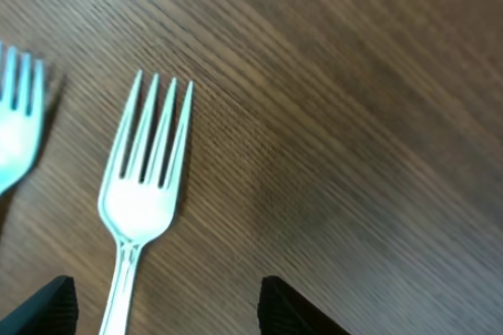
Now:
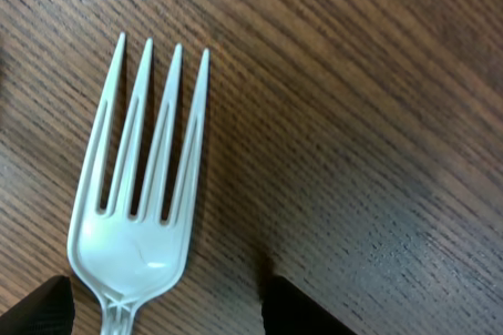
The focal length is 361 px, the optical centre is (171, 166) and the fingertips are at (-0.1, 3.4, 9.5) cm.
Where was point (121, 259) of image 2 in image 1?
[132, 211]
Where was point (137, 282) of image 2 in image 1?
[141, 231]
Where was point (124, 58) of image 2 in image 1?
[141, 84]
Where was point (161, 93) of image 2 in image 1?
[162, 106]
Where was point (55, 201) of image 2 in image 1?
[90, 175]
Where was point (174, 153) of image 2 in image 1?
[169, 144]
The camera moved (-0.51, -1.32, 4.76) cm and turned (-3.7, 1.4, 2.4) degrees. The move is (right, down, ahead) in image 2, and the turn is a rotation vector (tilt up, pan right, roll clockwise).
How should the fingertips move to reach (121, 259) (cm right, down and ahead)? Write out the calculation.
Match in image 1: (132, 211)
Lens distortion: small
Without the rotation = (132, 211) rotated by (3.7, -1.4, -2.4) degrees = (125, 189)
Disparity in y = 189 - 259 = -70 px
Pixels from centre = 189 - 166 = 23 px
Depth = (focal length · move down - pixels from centre · move ahead) / disparity = (361 · (-1.32) - 23 · 4.76) / (-70) = (-476.52 - 109.48) / (-70) = -586 / (-70) = 8.4 cm
Right of the camera = (x - centre x) · depth / focal length = (121 - 171) · 8.4 / 361 = -1.2 cm
Down from the camera = (y - centre y) · depth / focal length = (259 - 166) · 8.4 / 361 = 2.2 cm
Offset = (right, down, depth) - fingertips = (-1.2, 2.2, 8.4) - (-0.1, 3.4, 9.5) = (-1.1, -1.2, -1.1) cm
Is that point where the fingertips would close? maybe
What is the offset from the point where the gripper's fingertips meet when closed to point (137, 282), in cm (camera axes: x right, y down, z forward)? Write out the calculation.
Match in image 1: (141, 231)
Lens distortion: small
Without the rotation = (141, 231) rotated by (3.7, -1.4, -2.4) degrees = (135, 209)
Disparity in y = 209 - 282 = -73 px
Pixels from centre = 209 - 166 = 43 px
Depth = (focal length · move down - pixels from centre · move ahead) / disparity = (361 · (-1.32) - 43 · 4.76) / (-73) = (-476.52 - 204.68) / (-73) = -681.2 / (-73) = 9.3 cm
Right of the camera = (x - centre x) · depth / focal length = (137 - 171) · 9.3 / 361 = -0.9 cm
Down from the camera = (y - centre y) · depth / focal length = (282 - 166) · 9.3 / 361 = 3.0 cm
Offset = (right, down, depth) - fingertips = (-0.9, 3.0, 9.3) - (-0.1, 3.4, 9.5) = (-0.8, -0.4, -0.2) cm
Is that point where the fingertips would close? yes
